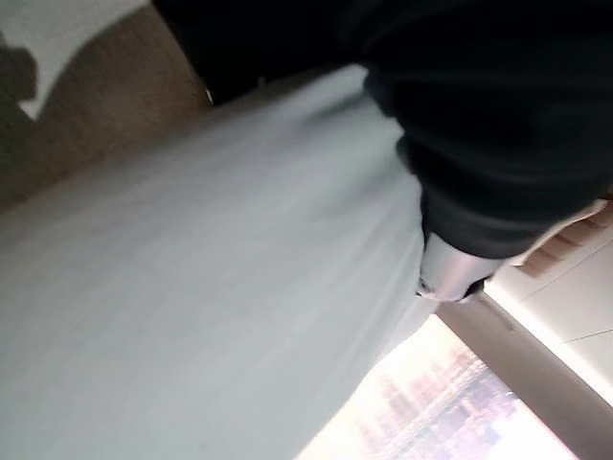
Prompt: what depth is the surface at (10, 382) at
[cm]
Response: 11.0

